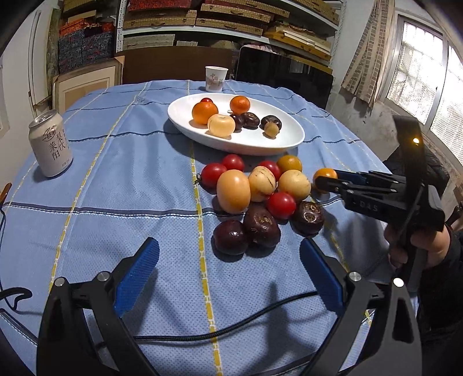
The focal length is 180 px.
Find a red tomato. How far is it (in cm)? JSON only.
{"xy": [280, 204], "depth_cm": 18.3}
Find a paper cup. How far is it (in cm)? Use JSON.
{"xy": [216, 75], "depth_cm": 46.1}
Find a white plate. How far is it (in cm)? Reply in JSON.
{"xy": [295, 135], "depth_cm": 31.4}
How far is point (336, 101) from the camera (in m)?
1.413
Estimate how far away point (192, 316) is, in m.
0.110
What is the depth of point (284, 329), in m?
0.109
